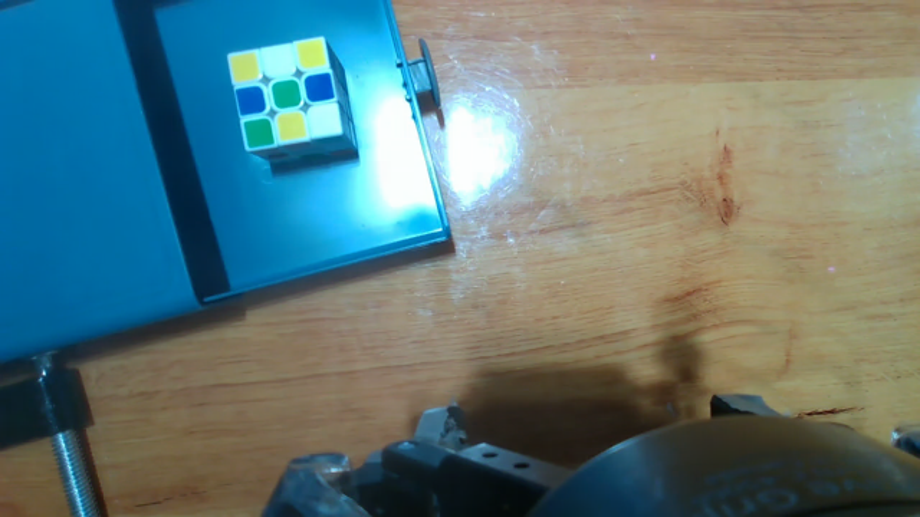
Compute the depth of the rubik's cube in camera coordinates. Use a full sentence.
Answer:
The rubik's cube is at a depth of 36.2cm.
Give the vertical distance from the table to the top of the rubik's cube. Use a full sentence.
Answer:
Measured up from the table, the highest point of the rubik's cube is at 6.0cm.
